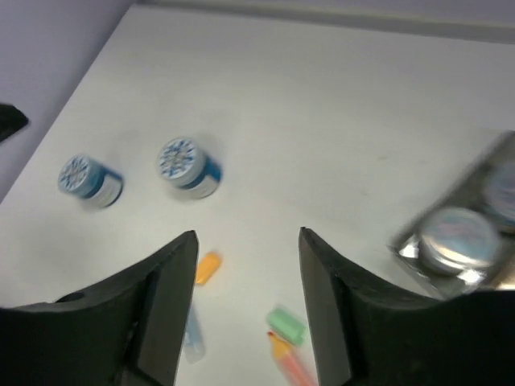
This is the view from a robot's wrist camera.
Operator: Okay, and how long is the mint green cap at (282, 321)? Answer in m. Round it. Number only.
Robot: 0.05
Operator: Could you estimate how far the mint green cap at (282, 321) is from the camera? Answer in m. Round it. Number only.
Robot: 0.36
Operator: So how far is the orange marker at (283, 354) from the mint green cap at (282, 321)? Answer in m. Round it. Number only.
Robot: 0.03
